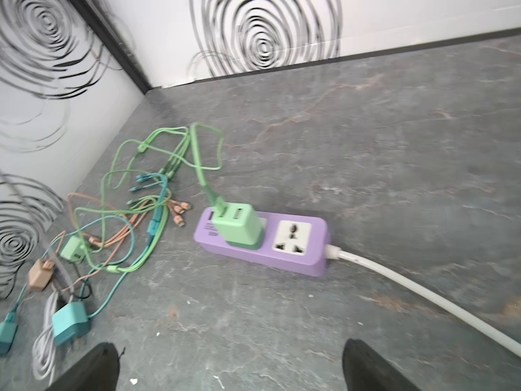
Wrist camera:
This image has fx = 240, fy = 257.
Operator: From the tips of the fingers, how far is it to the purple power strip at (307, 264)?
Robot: About 15.6 cm
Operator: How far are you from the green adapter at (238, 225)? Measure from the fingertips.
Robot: About 14.3 cm
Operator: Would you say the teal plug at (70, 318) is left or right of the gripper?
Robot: Left
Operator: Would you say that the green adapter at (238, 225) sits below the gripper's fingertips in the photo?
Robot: No
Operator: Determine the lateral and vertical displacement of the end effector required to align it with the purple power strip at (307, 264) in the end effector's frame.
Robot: 7.7 cm right, 5.7 cm down
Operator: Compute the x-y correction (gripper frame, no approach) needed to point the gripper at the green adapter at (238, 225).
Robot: 1.1 cm right, 2.6 cm down
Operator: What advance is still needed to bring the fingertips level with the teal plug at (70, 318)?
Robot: About 19.2 cm
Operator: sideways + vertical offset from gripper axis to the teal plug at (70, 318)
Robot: 22.9 cm left, 19.9 cm down
